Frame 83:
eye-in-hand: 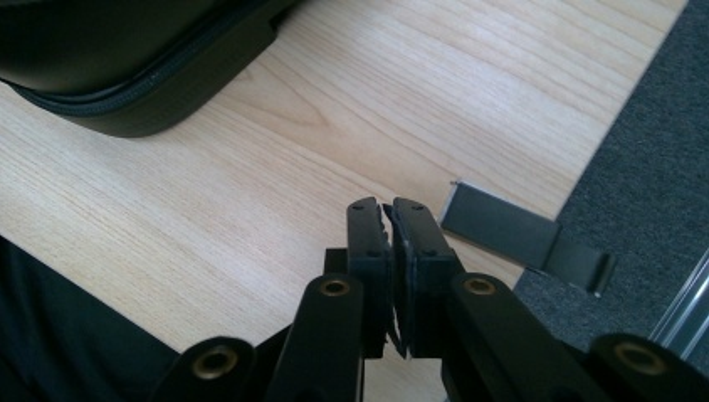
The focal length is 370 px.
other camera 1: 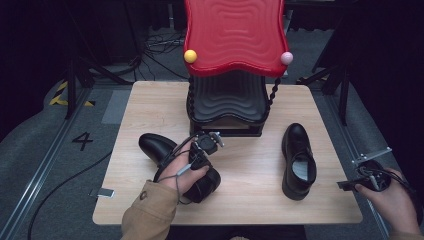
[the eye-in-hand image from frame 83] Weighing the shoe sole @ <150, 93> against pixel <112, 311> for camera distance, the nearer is the shoe sole @ <150, 93>.
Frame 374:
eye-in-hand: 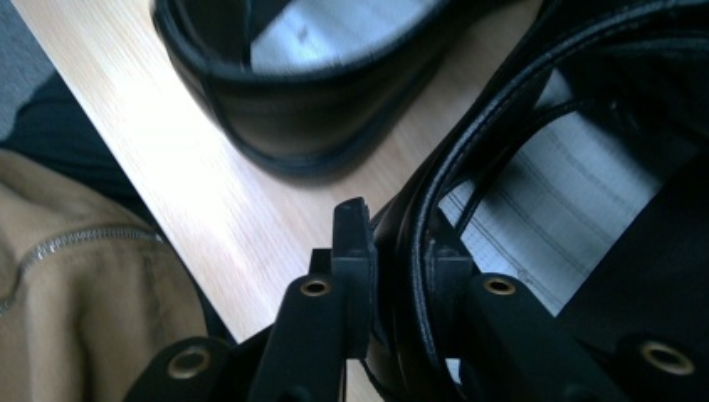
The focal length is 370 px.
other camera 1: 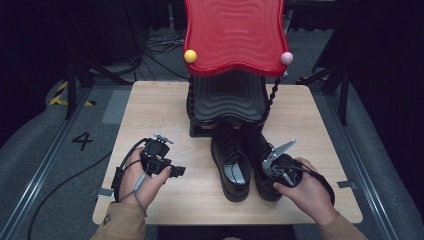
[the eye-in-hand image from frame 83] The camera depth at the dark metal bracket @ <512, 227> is 15 cm.
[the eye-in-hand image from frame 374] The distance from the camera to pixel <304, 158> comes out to 15 cm.
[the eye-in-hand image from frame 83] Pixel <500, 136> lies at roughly 15 cm from the camera.
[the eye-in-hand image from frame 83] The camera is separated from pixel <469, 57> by 15 cm.
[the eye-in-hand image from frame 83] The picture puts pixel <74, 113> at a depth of 13 cm.
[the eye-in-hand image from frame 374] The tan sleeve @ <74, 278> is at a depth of 18 cm.
